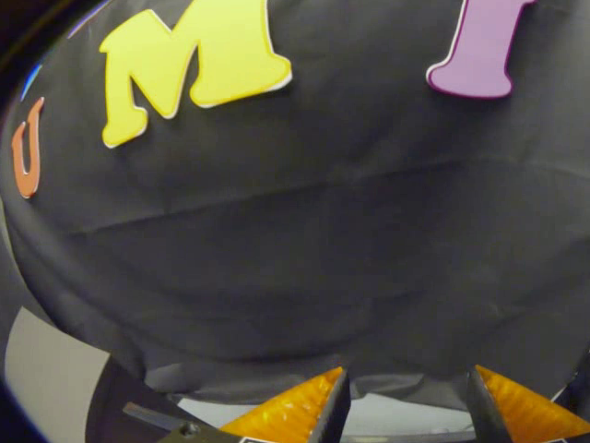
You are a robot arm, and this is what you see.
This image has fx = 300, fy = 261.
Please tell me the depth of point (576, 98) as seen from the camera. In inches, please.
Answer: 8.6
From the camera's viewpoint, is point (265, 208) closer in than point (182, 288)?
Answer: Yes
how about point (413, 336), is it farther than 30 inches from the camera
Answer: No
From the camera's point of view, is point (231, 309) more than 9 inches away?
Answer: Yes
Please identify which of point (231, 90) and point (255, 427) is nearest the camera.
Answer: point (255, 427)
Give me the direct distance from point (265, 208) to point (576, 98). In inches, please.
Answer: 18.2
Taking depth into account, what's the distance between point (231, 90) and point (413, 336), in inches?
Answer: 19.9
